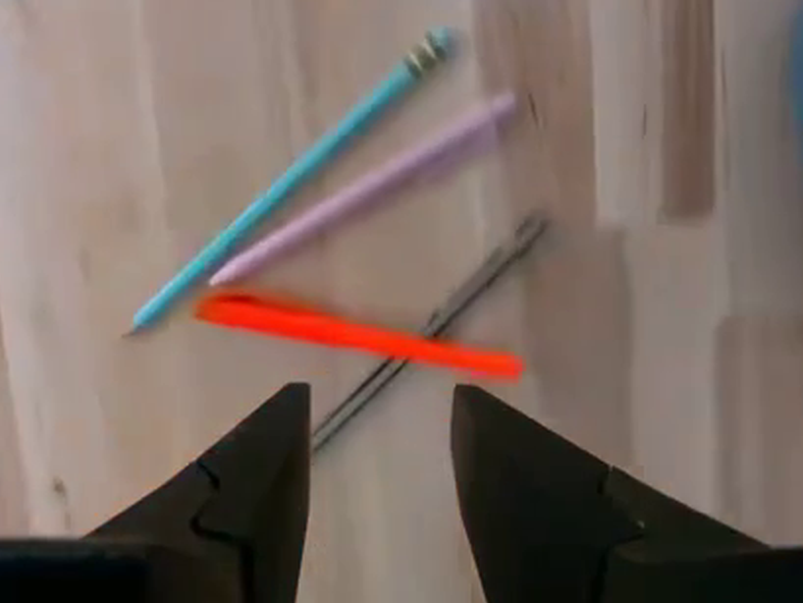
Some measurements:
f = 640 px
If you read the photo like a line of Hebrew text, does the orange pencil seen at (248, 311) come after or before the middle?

After

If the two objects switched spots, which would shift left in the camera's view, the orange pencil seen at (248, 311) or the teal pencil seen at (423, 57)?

The teal pencil

